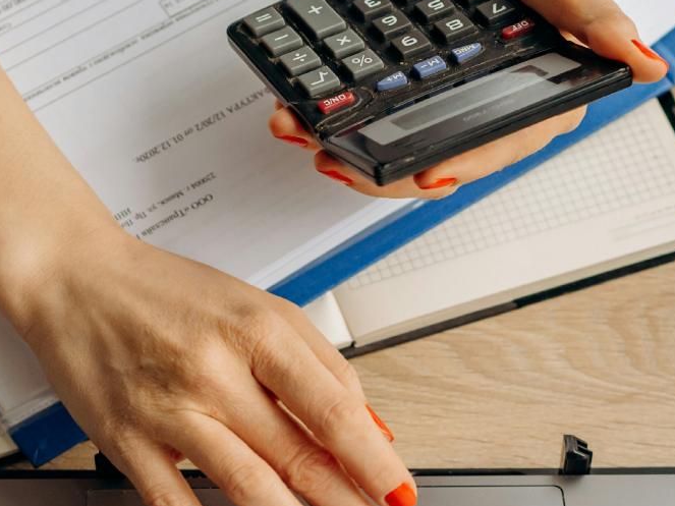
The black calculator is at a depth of 0.49 m.
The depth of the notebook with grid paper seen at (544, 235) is 0.53 m.
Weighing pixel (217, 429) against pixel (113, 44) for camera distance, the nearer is pixel (217, 429).
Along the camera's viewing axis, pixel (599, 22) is 0.48 m out.
